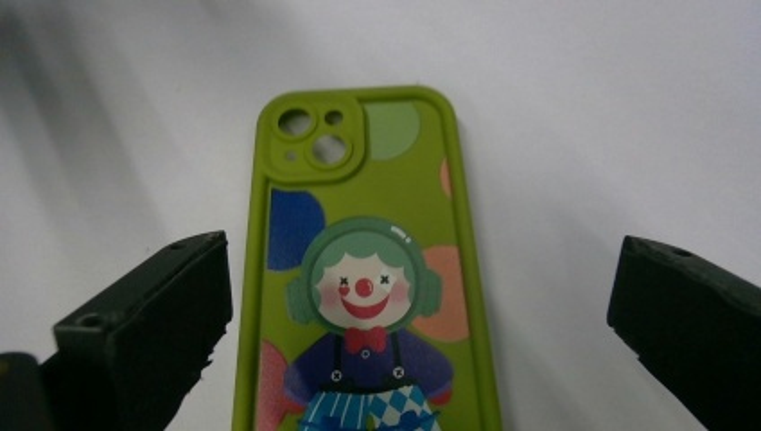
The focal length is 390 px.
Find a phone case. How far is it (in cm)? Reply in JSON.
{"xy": [365, 354], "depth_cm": 11.5}
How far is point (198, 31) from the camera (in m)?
0.182
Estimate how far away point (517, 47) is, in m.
0.173
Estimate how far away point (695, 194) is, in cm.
14.3
